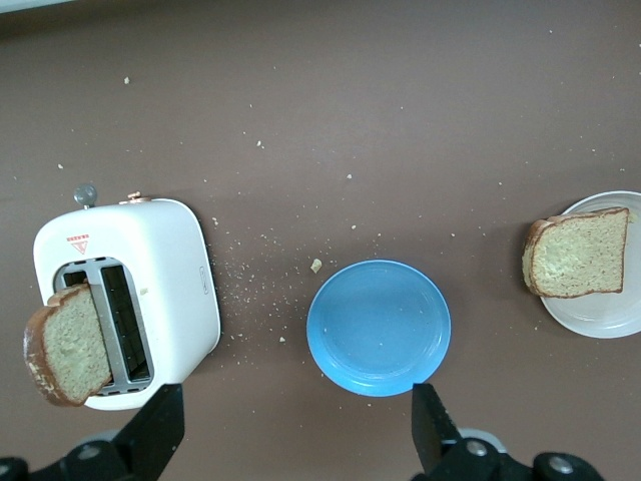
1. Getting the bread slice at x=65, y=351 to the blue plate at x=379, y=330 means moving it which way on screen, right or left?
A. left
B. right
B.
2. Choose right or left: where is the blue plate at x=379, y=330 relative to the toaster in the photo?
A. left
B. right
B.
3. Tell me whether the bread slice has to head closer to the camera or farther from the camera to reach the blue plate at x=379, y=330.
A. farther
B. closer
A.
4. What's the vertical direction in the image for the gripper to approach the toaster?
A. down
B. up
B.
